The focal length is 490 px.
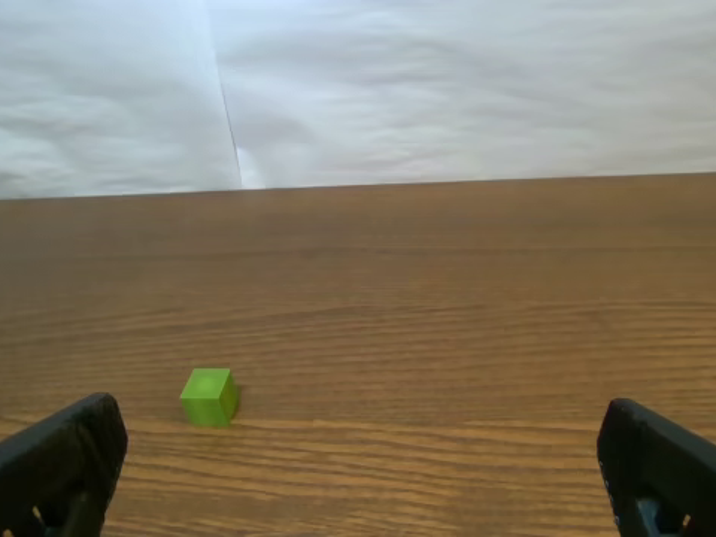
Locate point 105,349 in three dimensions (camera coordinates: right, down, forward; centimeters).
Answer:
(-20.6, 6.6, 39.5)

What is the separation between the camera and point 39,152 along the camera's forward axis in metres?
0.66

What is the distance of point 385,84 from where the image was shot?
0.57m

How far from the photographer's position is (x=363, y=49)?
0.55 m

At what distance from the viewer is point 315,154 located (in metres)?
0.62

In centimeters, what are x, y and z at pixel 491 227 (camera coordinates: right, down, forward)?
(14.2, -4.4, 51.9)

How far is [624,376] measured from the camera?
326 mm

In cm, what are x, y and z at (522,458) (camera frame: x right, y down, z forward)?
(9.6, 11.0, 27.9)

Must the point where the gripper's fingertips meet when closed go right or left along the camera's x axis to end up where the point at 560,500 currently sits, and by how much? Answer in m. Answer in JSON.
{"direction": "right", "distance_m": 0.107}

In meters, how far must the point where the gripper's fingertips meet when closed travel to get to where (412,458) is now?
0.21

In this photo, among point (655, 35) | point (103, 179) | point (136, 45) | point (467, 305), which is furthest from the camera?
point (103, 179)

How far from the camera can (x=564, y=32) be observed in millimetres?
521

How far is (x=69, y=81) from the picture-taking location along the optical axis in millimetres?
605

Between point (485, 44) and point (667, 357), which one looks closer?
point (667, 357)

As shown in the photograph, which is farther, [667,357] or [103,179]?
[103,179]

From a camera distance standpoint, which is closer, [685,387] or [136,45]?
[685,387]

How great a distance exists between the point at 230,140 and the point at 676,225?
521 mm

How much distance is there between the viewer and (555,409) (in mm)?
308

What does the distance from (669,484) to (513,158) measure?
0.58 m

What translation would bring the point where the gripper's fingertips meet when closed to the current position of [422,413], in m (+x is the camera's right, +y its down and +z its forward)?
(0.041, 0.064, 0.216)

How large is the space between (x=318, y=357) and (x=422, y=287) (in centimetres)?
12.2

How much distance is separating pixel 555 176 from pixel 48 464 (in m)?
0.63

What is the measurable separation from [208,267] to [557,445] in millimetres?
356

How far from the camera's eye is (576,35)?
1.713 ft

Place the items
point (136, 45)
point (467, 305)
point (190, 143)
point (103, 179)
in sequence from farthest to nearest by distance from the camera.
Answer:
point (103, 179) → point (190, 143) → point (136, 45) → point (467, 305)

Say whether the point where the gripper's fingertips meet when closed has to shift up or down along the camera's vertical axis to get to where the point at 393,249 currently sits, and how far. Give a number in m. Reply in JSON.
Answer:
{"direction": "up", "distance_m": 0.049}

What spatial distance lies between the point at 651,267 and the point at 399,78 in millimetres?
335
